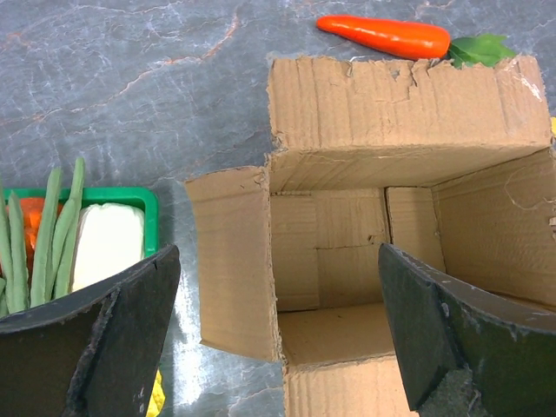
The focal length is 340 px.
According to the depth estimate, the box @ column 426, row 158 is 29.9 centimeters from the camera.
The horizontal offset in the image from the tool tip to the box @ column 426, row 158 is 12.9 centimeters to the right.
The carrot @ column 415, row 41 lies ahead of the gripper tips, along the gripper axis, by 36.5 centimeters.
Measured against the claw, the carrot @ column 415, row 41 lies right.
